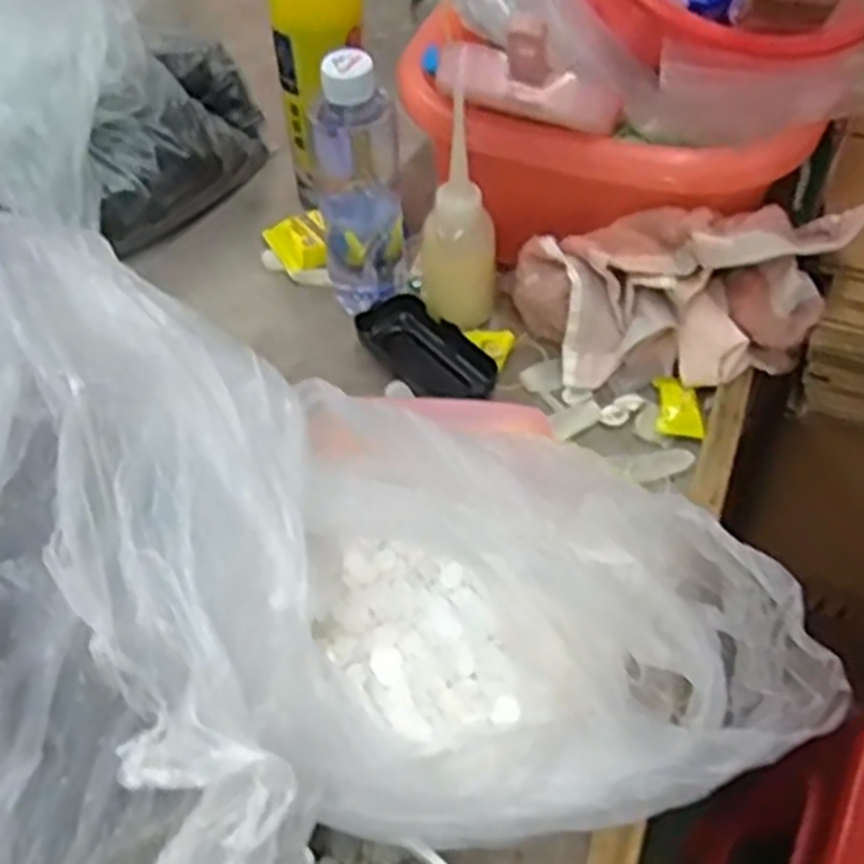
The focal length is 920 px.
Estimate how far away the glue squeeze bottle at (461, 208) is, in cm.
61.0
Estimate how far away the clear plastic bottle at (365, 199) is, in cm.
62.2
